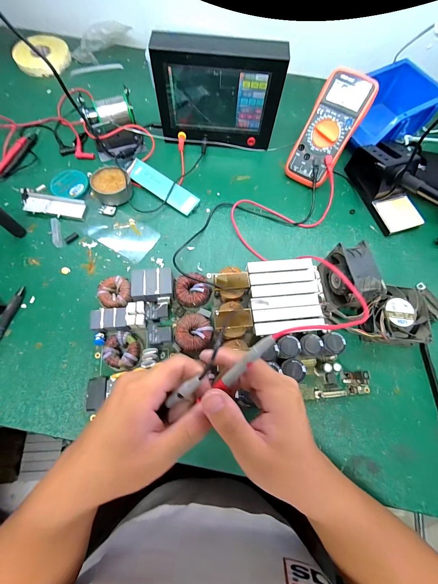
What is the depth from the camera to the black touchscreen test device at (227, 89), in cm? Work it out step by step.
Edges: (149, 62), (289, 62)
Actual span across the view ≈ 23.9 cm
Span in the image = 289 - 149 = 140 px
Focal length ≈ 260 px
Distance from the camera = focal length · actual span / span in the image = 260 · 23.9 / 140 = 44.4 cm
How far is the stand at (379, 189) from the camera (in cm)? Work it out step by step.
Edges: (373, 145), (392, 234)
Actual span across the view ≈ 15.9 cm
Span in the image = √((392 - 373)² + (234 - 145)²) = 91 px
Distance from the camera = focal length · actual span / span in the image = 260 · 15.9 / 91 = 45.4 cm
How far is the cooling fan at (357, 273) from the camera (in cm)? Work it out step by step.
Edges: (335, 247), (359, 308)
Actual span across the view ≈ 9.6 cm
Span in the image = √((359 - 335)² + (308 - 247)²) = 66 px
Distance from the camera = focal length · actual span / span in the image = 260 · 9.6 / 66 = 37.8 cm
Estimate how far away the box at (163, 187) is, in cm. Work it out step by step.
Edges: (130, 165), (195, 209)
Actual span across the view ≈ 14.0 cm
Span in the image = √((195 - 130)² + (209 - 165)²) = 78 px
Distance from the camera = focal length · actual span / span in the image = 260 · 14.0 / 78 = 46.7 cm
